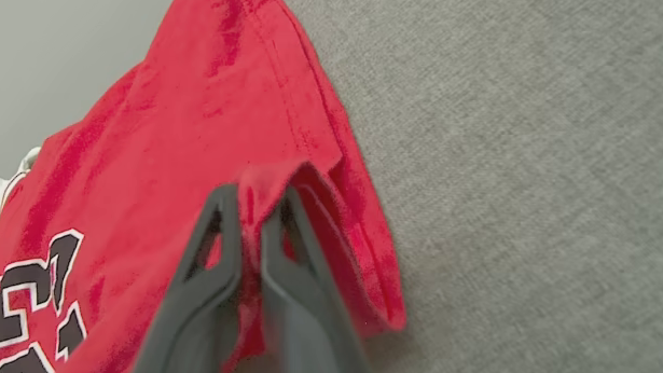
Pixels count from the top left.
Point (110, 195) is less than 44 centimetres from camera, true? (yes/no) Yes.
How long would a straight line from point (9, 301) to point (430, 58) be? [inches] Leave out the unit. 9.3
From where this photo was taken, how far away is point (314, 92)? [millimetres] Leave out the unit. 197
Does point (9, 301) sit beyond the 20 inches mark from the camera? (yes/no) No.
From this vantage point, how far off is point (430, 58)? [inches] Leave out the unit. 7.0
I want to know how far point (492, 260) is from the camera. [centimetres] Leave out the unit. 13.7
